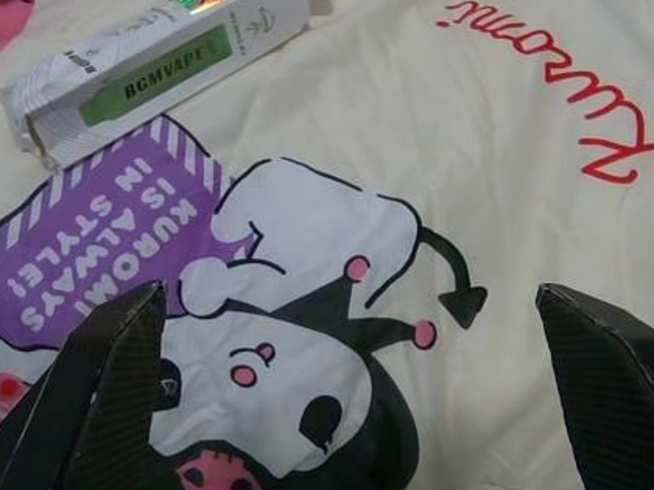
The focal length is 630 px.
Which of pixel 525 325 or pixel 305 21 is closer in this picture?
pixel 525 325

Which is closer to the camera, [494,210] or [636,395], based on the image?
[636,395]

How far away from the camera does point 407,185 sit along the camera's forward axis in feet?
0.930

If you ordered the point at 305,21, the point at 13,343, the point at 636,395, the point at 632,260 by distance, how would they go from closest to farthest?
the point at 636,395, the point at 13,343, the point at 632,260, the point at 305,21

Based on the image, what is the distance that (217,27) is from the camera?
28.7cm

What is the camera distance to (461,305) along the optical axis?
0.896 ft

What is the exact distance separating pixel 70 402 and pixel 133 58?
0.220m

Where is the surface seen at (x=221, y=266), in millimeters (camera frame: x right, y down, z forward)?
(-44, 9, 264)

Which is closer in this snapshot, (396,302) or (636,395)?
(636,395)

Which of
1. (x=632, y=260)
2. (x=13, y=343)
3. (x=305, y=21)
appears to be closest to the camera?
(x=13, y=343)

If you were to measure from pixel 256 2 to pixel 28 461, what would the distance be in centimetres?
26.2

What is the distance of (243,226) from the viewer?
0.886ft

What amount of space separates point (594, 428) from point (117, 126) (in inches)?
9.29

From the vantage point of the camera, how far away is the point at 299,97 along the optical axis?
303mm

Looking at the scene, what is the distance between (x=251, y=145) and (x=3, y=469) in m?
0.231

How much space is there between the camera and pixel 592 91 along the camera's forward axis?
31.6 centimetres

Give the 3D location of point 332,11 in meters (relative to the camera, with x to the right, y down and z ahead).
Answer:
(0.002, -0.121, 0.331)

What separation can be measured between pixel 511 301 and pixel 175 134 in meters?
0.162

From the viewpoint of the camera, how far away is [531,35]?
0.335 m

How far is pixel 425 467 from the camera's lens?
274 millimetres

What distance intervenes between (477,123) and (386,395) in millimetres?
132

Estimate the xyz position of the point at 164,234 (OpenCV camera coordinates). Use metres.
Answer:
(-0.068, -0.004, 0.265)

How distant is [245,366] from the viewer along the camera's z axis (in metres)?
0.258
